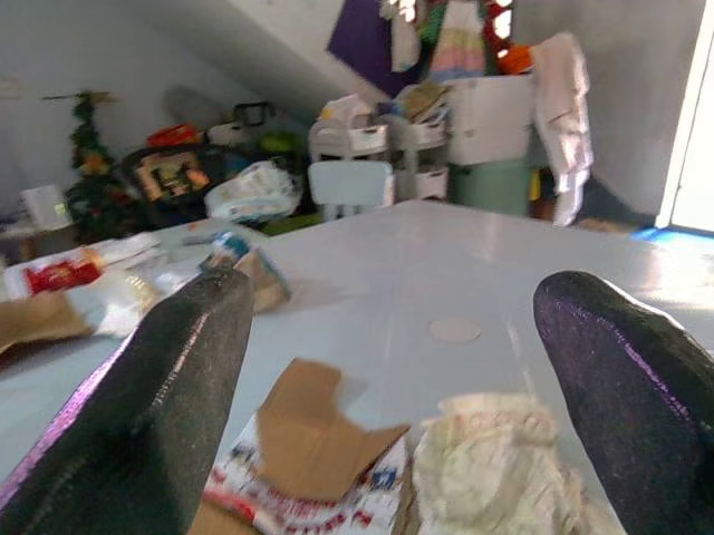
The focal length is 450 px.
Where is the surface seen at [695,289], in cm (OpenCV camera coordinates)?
(39.9, 4.0, 54.1)

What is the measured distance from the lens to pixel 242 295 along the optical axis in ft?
0.309

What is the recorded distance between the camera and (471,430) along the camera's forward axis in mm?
288

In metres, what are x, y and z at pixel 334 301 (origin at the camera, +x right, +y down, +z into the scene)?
(-0.029, 0.051, 0.518)

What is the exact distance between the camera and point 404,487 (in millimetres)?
258

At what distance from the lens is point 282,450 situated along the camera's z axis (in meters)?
0.284

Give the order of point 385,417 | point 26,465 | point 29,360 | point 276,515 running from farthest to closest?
point 29,360 > point 385,417 > point 276,515 > point 26,465

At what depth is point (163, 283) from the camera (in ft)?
1.558

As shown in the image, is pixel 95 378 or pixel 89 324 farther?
pixel 89 324

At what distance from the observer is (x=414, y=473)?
26.5 cm

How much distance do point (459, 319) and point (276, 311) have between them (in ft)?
0.642

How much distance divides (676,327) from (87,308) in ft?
1.788

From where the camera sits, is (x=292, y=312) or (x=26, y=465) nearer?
(x=26, y=465)

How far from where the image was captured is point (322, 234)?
2.743 ft

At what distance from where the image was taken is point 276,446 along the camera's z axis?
0.287 m

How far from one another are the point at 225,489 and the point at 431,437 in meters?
0.128

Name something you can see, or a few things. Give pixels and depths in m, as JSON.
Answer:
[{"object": "crumpled whitish bag", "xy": [497, 447], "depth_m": 0.265}]

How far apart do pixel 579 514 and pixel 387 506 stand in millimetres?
97
